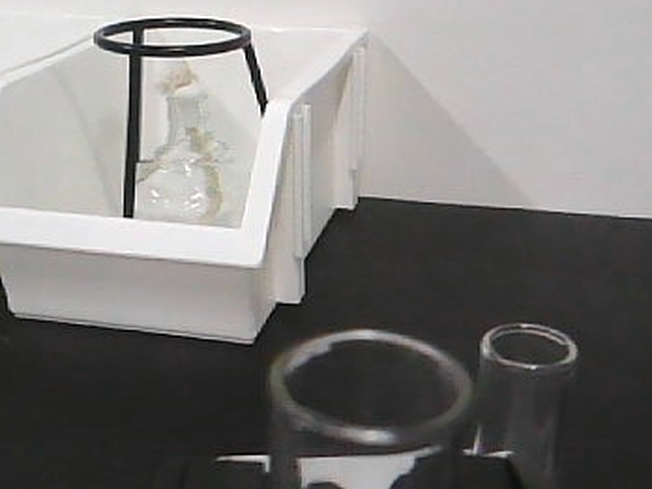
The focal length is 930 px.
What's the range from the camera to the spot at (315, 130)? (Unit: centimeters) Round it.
Close to 50 cm.

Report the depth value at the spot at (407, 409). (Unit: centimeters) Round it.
Approximately 9 cm.

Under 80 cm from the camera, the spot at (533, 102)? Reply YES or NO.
YES

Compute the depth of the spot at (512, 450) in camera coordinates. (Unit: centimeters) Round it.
Looks like 31 cm.

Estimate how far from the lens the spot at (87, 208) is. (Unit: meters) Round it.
Depth: 0.54 m.

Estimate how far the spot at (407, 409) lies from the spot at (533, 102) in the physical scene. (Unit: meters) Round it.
Straight line: 0.51 m.

